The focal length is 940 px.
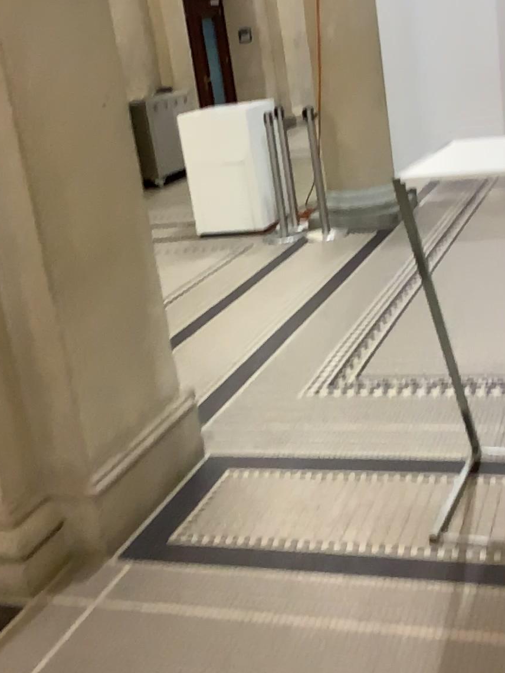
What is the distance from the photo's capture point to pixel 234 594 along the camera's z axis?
107 inches

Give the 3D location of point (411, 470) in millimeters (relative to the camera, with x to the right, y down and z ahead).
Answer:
(548, 463, 3253)

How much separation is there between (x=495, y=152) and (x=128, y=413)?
4.81ft

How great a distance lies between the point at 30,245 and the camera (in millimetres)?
2781

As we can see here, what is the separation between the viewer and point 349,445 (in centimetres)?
353

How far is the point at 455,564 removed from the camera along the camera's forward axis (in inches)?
105

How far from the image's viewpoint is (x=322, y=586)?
2.69 m

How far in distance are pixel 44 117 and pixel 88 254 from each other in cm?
46

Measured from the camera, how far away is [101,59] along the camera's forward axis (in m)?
3.09

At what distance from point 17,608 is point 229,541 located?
65 centimetres

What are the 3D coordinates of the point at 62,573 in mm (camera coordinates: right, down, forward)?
(-576, 715, 2954)

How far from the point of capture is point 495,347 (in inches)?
166

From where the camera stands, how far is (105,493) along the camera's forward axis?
10.1ft

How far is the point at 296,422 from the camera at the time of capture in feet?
12.5

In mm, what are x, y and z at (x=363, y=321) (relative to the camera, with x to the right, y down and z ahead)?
(569, -81, 4831)
